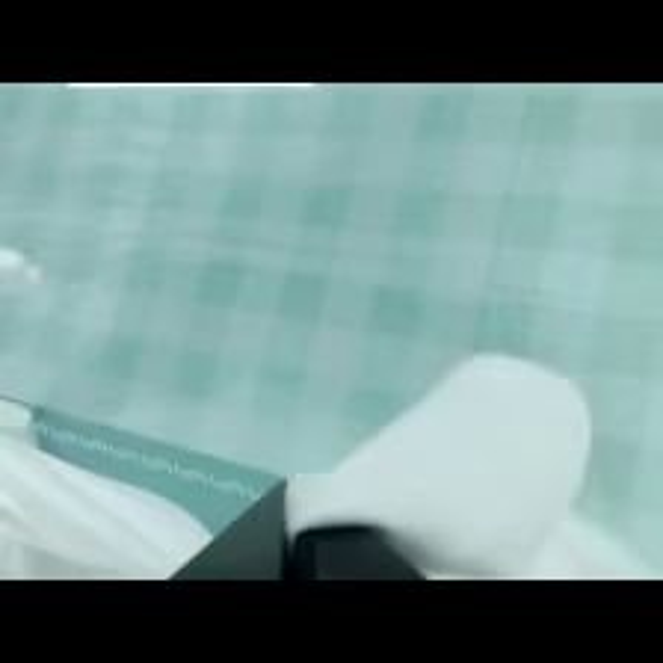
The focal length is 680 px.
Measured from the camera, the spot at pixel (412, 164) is 53 centimeters away.
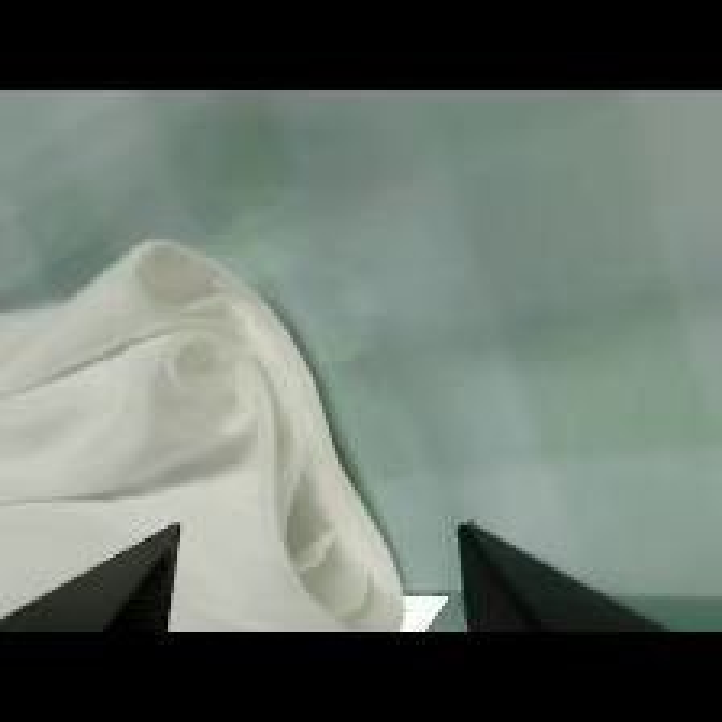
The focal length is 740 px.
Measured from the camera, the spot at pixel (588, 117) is 18 centimeters away.
